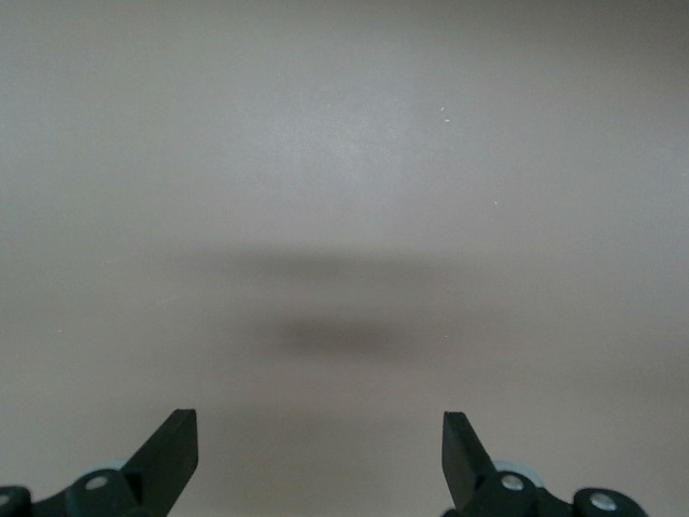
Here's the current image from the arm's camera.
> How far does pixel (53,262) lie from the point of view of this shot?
About 0.450 metres from the camera.
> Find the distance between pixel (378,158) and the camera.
Roughly 0.438 metres.
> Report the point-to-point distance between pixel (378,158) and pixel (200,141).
roughly 0.185 metres
